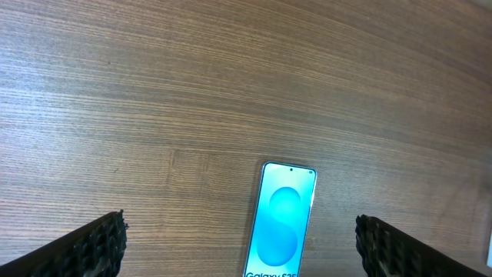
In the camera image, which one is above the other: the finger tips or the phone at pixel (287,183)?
the phone at pixel (287,183)
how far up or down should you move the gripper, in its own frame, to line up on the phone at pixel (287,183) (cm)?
down 10.4
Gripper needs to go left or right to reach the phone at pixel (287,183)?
right
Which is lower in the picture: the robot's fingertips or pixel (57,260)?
pixel (57,260)
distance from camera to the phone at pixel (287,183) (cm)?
29.5
